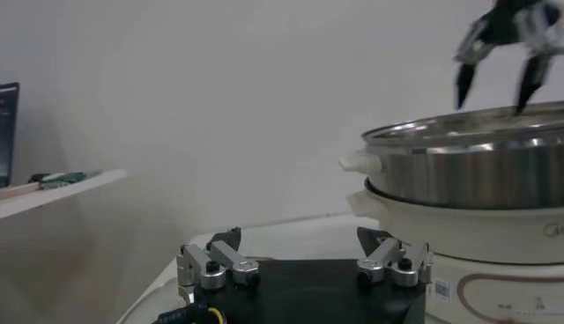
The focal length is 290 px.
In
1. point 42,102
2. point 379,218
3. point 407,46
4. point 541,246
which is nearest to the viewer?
point 541,246

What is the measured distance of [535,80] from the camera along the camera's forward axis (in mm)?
304

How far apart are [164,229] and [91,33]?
51.5cm

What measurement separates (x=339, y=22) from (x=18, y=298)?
45.23 inches

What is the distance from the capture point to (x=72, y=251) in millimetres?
797

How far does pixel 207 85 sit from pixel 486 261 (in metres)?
0.633

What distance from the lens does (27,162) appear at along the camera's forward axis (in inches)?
29.70

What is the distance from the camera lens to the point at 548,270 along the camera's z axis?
254 mm

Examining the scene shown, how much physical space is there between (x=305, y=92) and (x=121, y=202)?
55.8 cm

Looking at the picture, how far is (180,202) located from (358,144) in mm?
477

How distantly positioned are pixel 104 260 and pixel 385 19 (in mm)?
950

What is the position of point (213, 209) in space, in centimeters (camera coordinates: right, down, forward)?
(-18.5, 11.6, 75.4)

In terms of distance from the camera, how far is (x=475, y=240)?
0.899 ft

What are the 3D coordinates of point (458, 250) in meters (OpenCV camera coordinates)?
(0.173, 0.085, 0.286)

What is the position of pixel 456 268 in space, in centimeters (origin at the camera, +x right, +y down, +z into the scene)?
(17.2, 10.3, 28.6)

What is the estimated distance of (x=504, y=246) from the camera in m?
0.263

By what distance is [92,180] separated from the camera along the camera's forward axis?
0.536 m

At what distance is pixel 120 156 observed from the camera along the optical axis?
2.424 feet

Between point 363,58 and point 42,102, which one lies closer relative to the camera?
point 363,58

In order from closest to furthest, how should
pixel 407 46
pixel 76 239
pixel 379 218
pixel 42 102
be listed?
pixel 379 218 < pixel 407 46 < pixel 42 102 < pixel 76 239

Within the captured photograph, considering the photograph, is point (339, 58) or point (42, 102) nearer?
point (339, 58)

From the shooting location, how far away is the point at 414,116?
682 mm

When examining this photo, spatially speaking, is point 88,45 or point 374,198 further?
point 88,45
